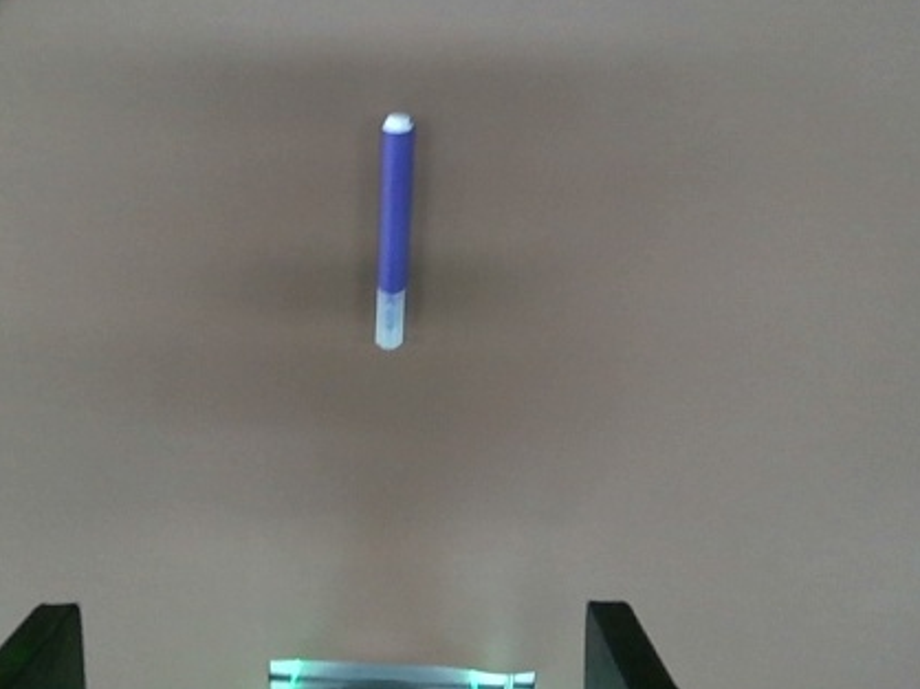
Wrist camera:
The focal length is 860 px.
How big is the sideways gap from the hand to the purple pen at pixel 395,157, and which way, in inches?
0.5 inches right.
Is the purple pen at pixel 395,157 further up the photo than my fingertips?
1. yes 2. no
1
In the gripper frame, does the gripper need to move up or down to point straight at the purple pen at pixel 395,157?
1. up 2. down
1
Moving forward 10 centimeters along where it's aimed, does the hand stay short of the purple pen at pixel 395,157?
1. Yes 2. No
1
